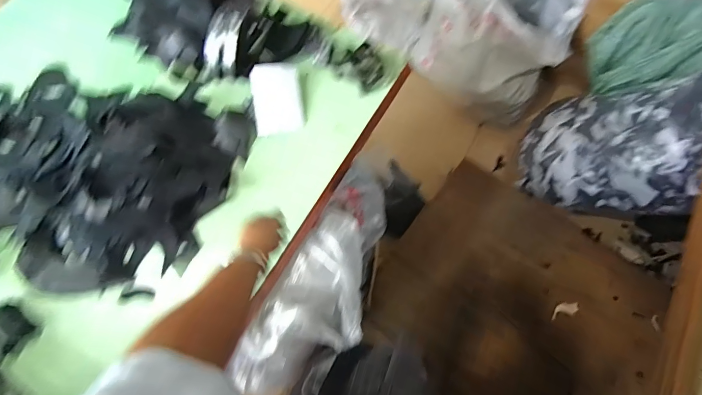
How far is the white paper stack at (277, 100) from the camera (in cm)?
88.6
